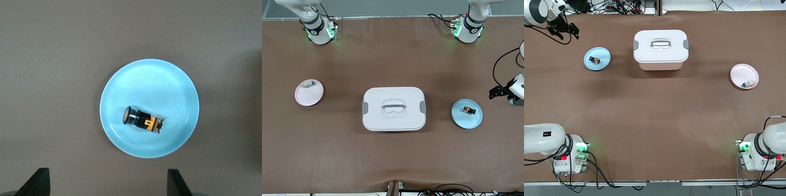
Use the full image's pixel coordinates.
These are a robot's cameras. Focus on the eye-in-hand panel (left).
is the switch at pixel (144, 120) further away than 0.3 m from cam
True or false?
true
is the plate at pixel (173, 88) further away than 0.2 m from cam
True or false?
true
is the spot at pixel (28, 130) further away than 0.2 m from cam
True or false?
true
is the spot at pixel (20, 0) further away than 0.6 m from cam
True or false?
false
is the spot at pixel (243, 125) further away than 0.2 m from cam
True or false?
true
is the spot at pixel (231, 11) further away than 0.54 m from cam
True or false?
false
Tell me how far it is between the plate at pixel (173, 88) and the switch at pixel (144, 120). I need it in m.
0.088 m or so.
